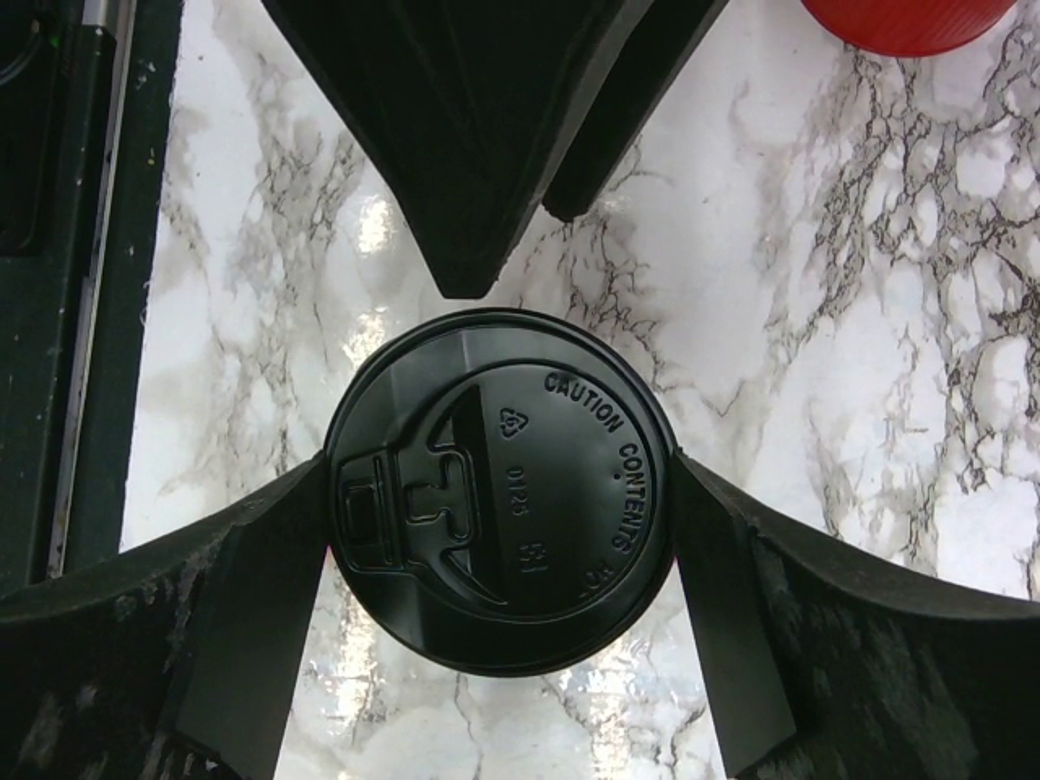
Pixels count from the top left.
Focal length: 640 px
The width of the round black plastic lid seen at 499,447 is 3.0 inches.
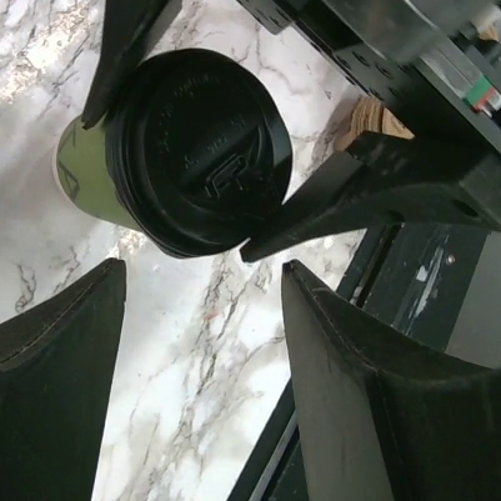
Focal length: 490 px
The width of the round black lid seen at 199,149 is 3.3 inches.
